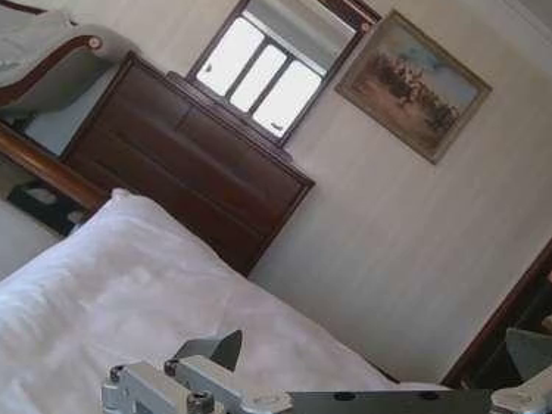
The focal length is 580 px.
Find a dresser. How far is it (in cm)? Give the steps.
Location: (156, 137)
Edges: (97, 104), (281, 225)
Size in pixels = √((281 − 97)² + (225 − 104)²) = 220 px
Real size ≈ 110.7 cm
Distance = focal length × real size / size in pixels = 580 × 110.7 / 220 = 291.8 cm
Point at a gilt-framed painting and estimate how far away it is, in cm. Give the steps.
Location: (405, 81)
Edges: (362, 47), (463, 124)
Size in pixels = √((463 − 362)² + (124 − 47)²) = 127 px
Real size ≈ 78.2 cm
Distance = focal length × real size / size in pixels = 580 × 78.2 / 127 = 357.1 cm
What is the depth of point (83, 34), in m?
2.573
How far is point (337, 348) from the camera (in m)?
1.620
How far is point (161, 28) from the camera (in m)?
3.271
